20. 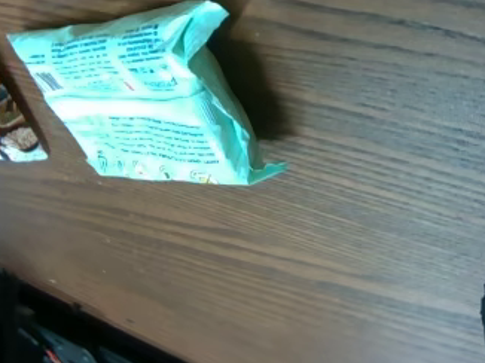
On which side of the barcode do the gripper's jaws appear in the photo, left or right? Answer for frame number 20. right
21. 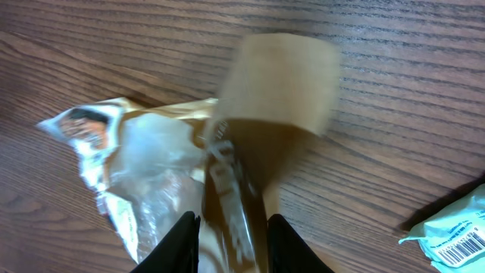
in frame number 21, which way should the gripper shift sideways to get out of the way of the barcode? left
